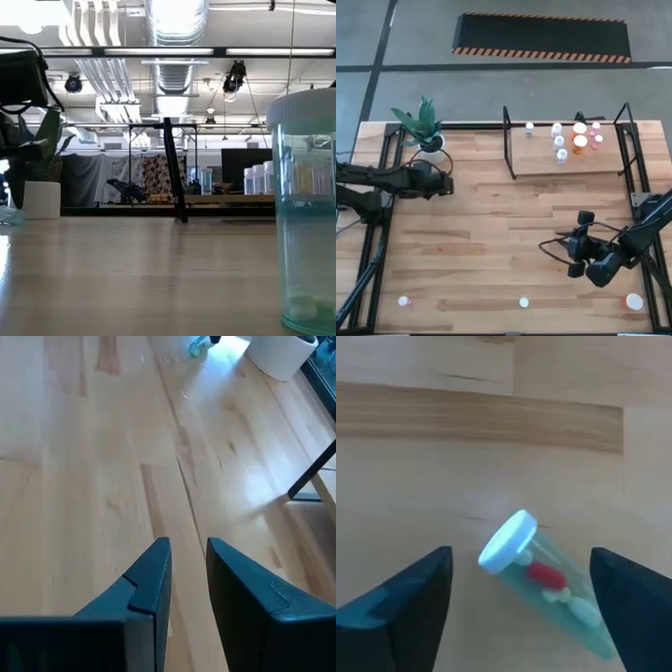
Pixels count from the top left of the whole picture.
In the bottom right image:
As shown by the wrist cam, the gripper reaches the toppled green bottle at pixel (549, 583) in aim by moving down.
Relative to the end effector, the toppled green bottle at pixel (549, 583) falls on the right.
